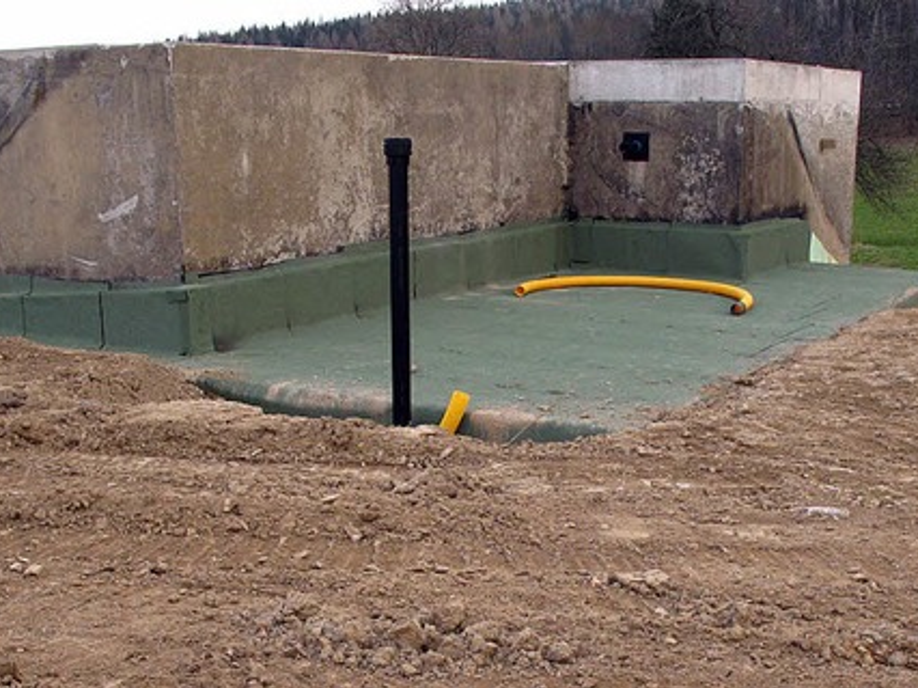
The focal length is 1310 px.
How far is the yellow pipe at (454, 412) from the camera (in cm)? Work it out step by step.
Endpoints: (463, 391), (446, 432)
True size ≈ 21.5 cm
Size in pixels = √((463 − 446)² + (432 − 391)²) = 44 px
Depth = focal length × true size ÷ size in pixels = 1310 × 21.5 ÷ 44 = 640.1 cm
